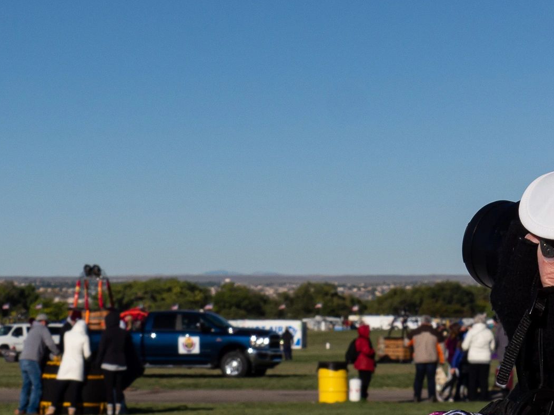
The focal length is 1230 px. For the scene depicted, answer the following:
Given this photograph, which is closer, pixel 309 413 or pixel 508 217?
pixel 508 217

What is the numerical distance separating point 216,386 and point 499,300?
87.3 feet

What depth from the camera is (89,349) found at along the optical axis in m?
18.8

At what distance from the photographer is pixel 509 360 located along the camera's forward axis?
1.53 m

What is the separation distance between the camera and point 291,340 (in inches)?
2074

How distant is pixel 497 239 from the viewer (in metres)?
1.82

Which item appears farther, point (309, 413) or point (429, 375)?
point (429, 375)

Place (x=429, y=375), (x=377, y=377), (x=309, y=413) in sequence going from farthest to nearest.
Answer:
(x=377, y=377) → (x=429, y=375) → (x=309, y=413)

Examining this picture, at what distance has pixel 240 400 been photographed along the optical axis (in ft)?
73.8

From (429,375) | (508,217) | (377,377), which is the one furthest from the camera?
(377,377)

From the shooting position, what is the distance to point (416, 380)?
874 inches

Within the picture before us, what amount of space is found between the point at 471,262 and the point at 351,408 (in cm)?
1857

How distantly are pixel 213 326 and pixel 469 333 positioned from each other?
14.5m

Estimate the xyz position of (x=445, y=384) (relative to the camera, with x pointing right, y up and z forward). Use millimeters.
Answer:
(3162, -3338, 23150)

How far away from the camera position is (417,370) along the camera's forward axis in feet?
72.4

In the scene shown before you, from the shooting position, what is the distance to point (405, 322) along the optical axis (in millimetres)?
52756

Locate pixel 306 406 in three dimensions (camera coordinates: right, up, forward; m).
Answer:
(0.49, -3.33, 20.53)

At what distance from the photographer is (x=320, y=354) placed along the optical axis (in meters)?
54.9

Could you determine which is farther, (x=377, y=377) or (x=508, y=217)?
(x=377, y=377)

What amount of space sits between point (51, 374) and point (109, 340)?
3.78 ft

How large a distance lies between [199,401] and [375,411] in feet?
12.8

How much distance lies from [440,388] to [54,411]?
309 inches

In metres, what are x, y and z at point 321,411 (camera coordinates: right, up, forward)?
(0.70, -3.22, 19.37)
